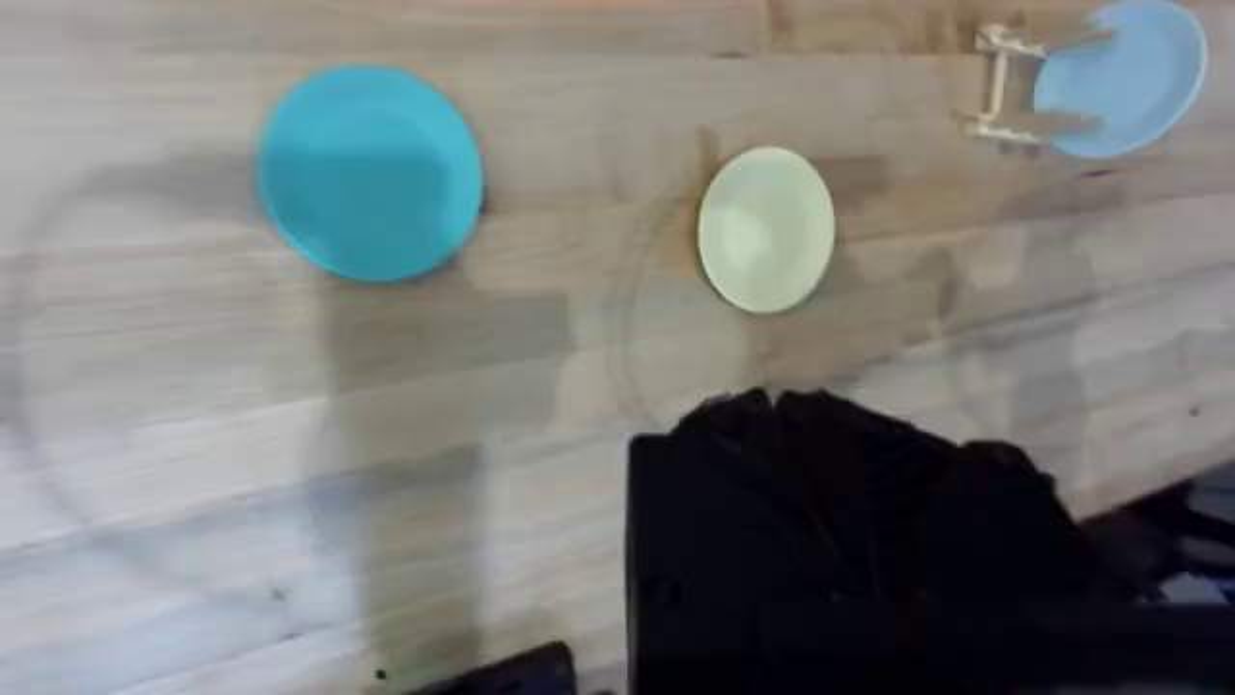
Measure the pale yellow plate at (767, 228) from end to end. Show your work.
Physical span ~ 11.5 cm
Edges: (767, 147), (767, 313)
Span in the image = 313 - 147 = 166 px
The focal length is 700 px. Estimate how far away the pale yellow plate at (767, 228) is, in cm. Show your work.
Distance from the camera = focal length * physical span / span in the image = 700 * 11.5 / 166 = 48.5 cm
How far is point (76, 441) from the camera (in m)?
0.345
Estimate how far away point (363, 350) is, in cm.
39.7
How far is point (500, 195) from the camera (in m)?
0.418
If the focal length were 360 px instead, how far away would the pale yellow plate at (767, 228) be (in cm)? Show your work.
Distance from the camera = focal length * physical span / span in the image = 360 * 11.5 / 166 = 24.9 cm
